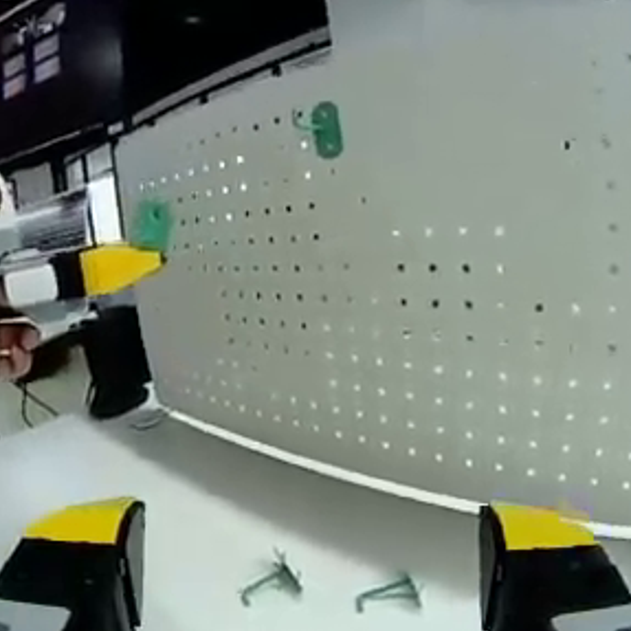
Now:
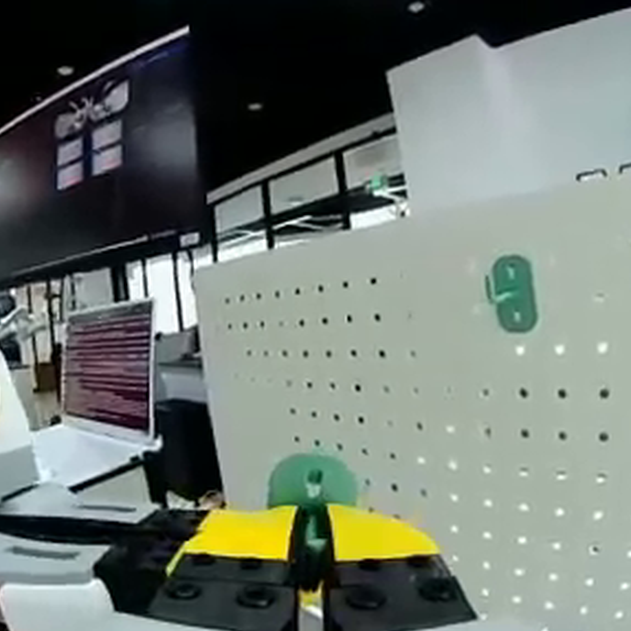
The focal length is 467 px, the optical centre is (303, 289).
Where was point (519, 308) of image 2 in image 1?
[331, 140]
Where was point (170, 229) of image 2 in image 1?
[99, 122]
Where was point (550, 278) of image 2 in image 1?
[350, 115]
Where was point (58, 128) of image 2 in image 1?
[3, 46]
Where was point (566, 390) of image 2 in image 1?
[365, 196]
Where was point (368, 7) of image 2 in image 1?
out of view
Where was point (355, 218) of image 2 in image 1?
hidden
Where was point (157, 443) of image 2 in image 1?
[92, 312]
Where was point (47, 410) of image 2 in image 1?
out of view
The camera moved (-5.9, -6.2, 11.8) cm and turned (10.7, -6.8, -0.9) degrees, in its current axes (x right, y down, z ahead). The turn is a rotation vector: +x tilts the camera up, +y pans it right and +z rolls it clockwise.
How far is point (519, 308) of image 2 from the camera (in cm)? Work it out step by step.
In image 1: (331, 140)
Lens distortion: too large to triangulate
Estimated depth ≈ 24.9 cm
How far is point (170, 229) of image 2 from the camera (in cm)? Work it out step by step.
In image 1: (99, 122)
Lens distortion: too large to triangulate
Estimated depth ≈ 63.6 cm
